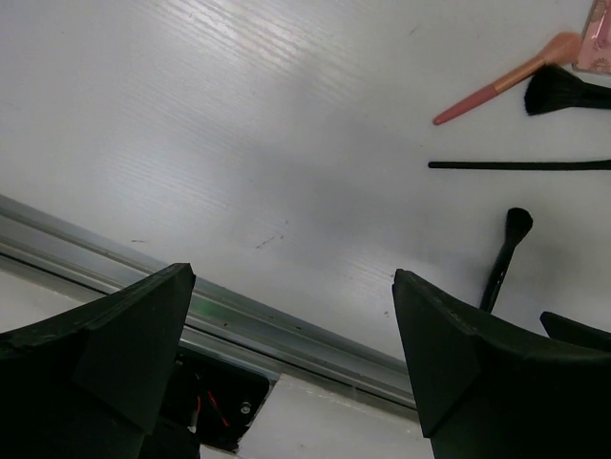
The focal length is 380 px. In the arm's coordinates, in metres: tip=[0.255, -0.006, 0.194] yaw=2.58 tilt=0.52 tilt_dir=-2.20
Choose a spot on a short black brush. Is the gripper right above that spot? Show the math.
Short black brush: at (555, 90)
Spot straight below the gripper: (292, 175)
Gap right in the picture ≈ 0.208 m
Gap up in the picture ≈ 0.071 m
Picture right, in the arm's axes = (cos(yaw), sin(yaw)) = (cos(2.58), sin(2.58)) = (-0.846, 0.533)
Picture up, in the arm's axes = (-sin(yaw), cos(yaw)) = (-0.533, -0.846)
Move = gap right × picture right + gap up × picture up = 0.208 × (-0.846, 0.533) + 0.071 × (-0.533, -0.846) = (-0.214, 0.051) m
New position = tip + move = (0.255, -0.006) + (-0.214, 0.051) = (0.041, 0.045) m
Length of the move = √((-0.214)² + 0.051²) = 0.220 m
Lined up (within 0.02 m)? 0.220 ≥ 0.02, so no
